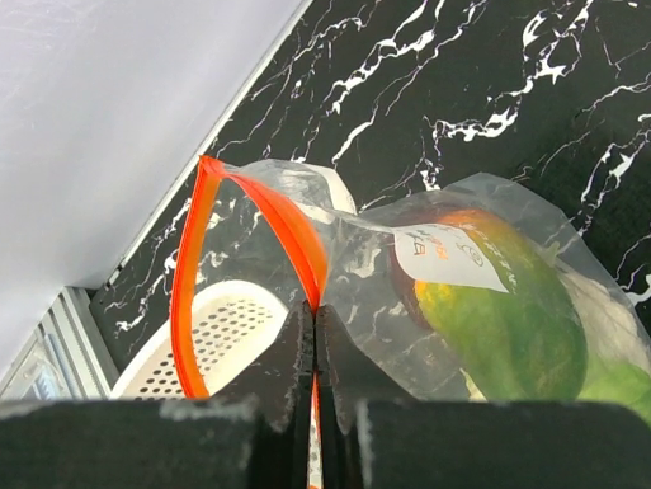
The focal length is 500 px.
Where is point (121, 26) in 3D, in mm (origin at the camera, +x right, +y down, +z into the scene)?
(-197, -210, 474)

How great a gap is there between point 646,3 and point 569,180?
131mm

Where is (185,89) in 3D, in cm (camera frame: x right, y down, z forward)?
(-15.7, -17.4, 55.7)

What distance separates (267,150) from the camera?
504mm

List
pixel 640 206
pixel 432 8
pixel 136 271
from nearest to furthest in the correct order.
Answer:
pixel 640 206 → pixel 432 8 → pixel 136 271

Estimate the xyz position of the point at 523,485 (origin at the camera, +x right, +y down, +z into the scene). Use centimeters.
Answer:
(1.2, 1.5, 3.1)

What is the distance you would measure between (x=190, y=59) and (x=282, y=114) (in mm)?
130

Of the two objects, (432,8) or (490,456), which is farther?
(432,8)

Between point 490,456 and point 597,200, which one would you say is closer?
point 490,456

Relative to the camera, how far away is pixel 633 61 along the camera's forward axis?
33.7 cm

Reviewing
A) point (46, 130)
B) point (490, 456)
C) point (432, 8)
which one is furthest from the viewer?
point (46, 130)

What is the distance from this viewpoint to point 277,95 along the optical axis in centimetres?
50.9

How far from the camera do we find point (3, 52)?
43.3 cm

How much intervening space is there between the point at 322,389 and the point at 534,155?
32.8 centimetres

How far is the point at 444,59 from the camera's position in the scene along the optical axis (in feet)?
1.357

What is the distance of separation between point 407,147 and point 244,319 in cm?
20.2

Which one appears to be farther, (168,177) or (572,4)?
(168,177)

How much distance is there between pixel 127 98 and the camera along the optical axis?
526 millimetres

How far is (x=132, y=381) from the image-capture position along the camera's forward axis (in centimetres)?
43.2

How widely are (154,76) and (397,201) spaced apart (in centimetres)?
30.5

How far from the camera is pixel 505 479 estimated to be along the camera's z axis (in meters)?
0.031

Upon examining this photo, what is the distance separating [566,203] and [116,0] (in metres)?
0.426

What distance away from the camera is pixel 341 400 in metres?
0.076
